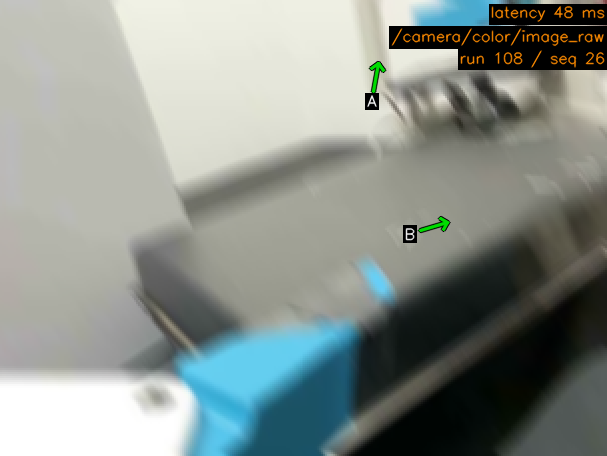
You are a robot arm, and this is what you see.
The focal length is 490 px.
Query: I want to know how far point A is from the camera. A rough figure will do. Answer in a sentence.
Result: Looking through the camera, point A is about 66cm away.
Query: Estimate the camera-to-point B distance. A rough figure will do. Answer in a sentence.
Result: Relative to the camera, point B sits at a depth of 31cm.
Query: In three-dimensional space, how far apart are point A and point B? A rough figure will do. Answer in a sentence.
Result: A straight line from point A to point B would be 41cm long.
